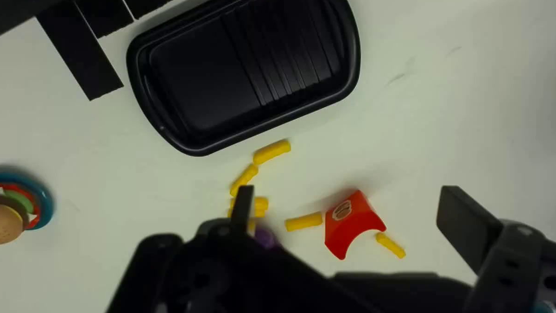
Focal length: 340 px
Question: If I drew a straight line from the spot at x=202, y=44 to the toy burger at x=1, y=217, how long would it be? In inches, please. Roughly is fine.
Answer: My estimate is 13 in.

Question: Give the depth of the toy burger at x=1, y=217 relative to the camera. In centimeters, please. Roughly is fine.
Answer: 43 cm.

